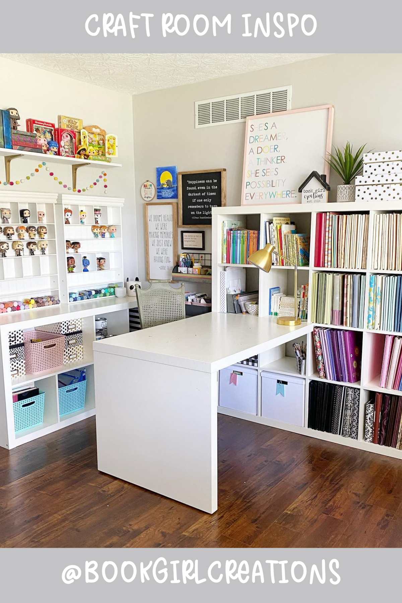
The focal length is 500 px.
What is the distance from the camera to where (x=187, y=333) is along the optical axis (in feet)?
10.2

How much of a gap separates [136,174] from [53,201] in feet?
3.73

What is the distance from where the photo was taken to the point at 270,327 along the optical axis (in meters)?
3.27

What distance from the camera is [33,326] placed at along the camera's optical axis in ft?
10.9

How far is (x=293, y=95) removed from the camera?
3717mm

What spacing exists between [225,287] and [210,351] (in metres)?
1.28

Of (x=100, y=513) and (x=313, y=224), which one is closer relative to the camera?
(x=100, y=513)

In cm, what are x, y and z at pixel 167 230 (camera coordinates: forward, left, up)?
(458, 31, 65)

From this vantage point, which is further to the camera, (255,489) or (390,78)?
(390,78)

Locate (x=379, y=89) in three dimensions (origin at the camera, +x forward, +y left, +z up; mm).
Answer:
(3336, -1180, 1401)

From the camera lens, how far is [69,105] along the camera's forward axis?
13.5ft

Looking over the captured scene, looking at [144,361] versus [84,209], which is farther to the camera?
[84,209]

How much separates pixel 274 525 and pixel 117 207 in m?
3.02

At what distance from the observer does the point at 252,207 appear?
3.53 meters

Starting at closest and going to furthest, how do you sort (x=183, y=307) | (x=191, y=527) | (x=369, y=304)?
(x=191, y=527)
(x=369, y=304)
(x=183, y=307)

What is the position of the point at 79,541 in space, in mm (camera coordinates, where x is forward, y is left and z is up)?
(2270, 545, -1081)

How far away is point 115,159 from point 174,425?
284cm

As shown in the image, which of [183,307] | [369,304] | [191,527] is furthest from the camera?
[183,307]

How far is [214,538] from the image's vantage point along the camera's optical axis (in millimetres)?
2281

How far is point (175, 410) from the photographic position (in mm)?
2572

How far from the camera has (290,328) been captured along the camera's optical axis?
3.26 meters

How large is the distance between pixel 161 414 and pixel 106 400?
40 centimetres

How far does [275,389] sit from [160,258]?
1732 mm
